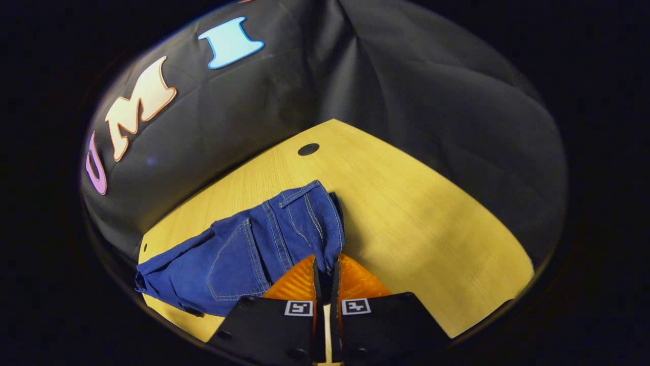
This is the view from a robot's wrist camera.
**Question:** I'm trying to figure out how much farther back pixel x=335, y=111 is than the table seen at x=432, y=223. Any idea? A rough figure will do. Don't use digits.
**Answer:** Twelve inches.

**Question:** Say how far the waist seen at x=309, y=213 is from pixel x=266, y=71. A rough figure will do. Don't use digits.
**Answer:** Seventeen inches.

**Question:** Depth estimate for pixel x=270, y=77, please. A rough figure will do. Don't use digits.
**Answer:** Thirteen inches.

